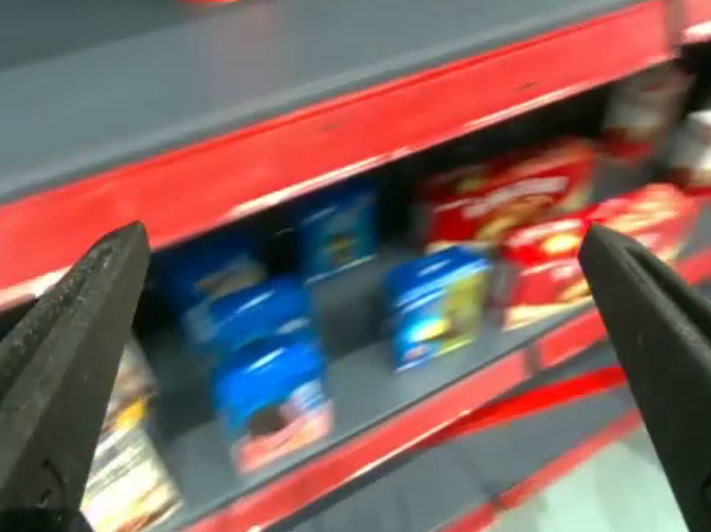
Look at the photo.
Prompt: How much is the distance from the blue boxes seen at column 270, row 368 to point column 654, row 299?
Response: Straight line: 16.6 inches.

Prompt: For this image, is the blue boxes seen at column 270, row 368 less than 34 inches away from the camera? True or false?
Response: True.

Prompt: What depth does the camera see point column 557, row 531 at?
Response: Roughly 39.6 inches from the viewpoint.

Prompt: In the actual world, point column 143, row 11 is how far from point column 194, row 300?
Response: Around 12.8 inches, point to point.

